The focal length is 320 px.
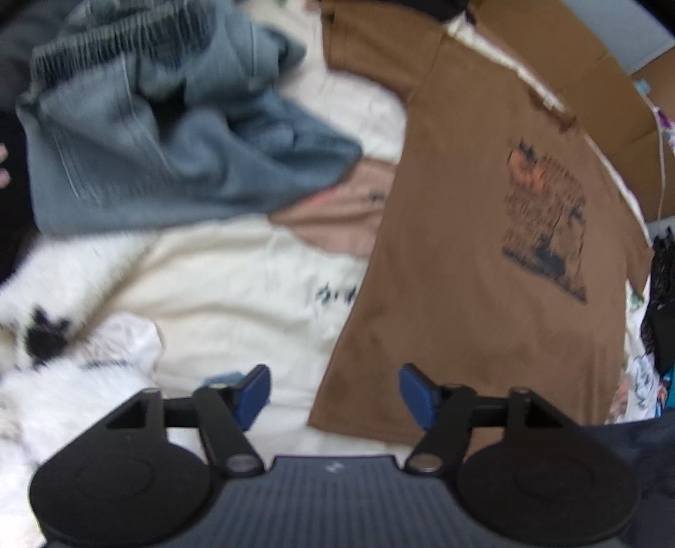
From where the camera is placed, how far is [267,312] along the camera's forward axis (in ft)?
0.869

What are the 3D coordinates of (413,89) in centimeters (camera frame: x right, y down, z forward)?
(9.9, -26.8, 32.6)

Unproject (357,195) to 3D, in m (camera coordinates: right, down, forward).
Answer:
(0.020, -0.101, 0.293)

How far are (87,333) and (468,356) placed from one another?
0.372m

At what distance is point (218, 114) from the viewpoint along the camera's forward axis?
21.6 centimetres

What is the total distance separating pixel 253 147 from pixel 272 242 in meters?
0.089

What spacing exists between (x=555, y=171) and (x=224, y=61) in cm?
50.0

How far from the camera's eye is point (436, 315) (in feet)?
0.994

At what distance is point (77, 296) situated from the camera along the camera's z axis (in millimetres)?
179

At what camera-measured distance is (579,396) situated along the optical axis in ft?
1.099

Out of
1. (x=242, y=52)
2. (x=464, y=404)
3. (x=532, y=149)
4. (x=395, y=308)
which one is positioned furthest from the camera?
(x=532, y=149)

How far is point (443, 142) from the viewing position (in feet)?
1.097

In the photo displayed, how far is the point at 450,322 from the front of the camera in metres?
0.305

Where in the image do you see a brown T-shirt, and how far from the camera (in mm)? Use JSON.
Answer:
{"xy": [473, 261], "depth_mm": 318}

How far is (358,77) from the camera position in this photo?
0.311 meters

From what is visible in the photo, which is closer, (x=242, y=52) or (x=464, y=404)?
(x=464, y=404)

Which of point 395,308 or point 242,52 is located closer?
point 242,52

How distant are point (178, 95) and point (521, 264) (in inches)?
16.18
